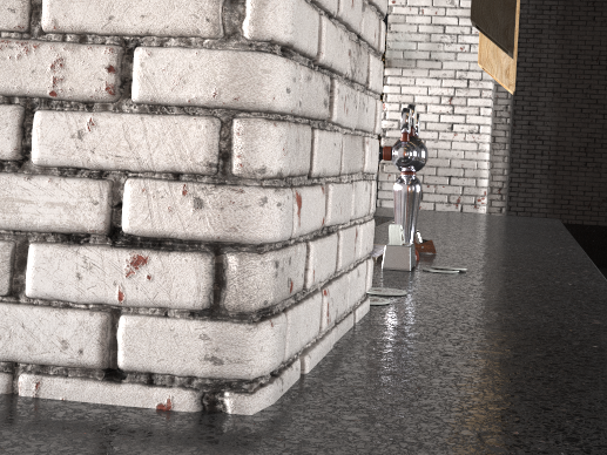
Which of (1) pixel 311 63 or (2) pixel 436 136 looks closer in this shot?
(1) pixel 311 63

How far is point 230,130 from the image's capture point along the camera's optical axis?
3.46ft

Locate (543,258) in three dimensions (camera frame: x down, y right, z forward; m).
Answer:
(0.09, 0.70, 3.04)

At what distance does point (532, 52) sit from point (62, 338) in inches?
557

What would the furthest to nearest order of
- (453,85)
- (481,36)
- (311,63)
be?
(453,85), (481,36), (311,63)

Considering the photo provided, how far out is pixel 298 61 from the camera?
1.16 metres

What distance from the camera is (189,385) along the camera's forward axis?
1.07 metres

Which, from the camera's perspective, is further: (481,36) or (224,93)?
(481,36)

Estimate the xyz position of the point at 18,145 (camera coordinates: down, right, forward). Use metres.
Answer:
(-0.09, -0.29, 1.09)

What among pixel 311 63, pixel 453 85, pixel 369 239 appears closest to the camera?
pixel 311 63

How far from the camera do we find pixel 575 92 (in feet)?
47.4

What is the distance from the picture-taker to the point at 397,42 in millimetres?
8011

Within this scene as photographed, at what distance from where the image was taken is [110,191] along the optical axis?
1079 mm

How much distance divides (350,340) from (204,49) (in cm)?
61

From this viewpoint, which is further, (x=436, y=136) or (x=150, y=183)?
(x=436, y=136)

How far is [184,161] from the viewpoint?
3.46 ft

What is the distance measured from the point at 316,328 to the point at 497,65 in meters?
2.39

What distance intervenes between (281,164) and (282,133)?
33 mm

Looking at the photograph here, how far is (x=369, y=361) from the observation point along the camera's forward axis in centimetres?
137

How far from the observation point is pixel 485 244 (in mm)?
3467

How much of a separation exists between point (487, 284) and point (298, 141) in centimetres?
124

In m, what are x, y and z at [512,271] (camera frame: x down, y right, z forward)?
(0.11, 0.53, 2.62)

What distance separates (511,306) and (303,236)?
83 cm
